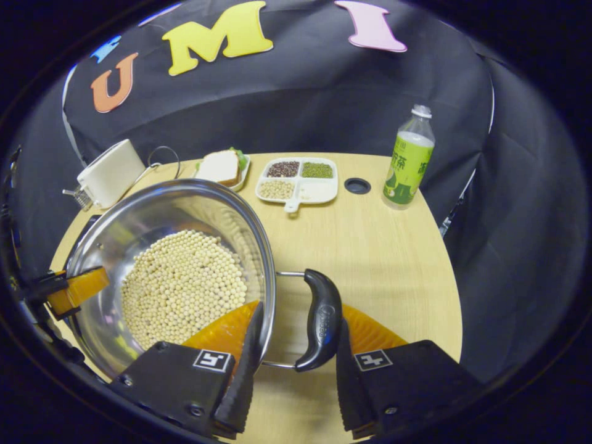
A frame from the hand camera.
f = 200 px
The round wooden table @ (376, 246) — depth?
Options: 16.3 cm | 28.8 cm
28.8 cm
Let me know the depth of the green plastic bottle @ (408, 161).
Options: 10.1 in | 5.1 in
10.1 in
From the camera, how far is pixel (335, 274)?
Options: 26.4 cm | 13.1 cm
26.4 cm
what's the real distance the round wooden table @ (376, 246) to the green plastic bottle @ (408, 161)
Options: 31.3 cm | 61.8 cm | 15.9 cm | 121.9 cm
15.9 cm
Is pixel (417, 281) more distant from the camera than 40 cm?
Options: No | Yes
No
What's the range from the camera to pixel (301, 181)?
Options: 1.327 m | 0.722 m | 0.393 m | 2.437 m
0.393 m
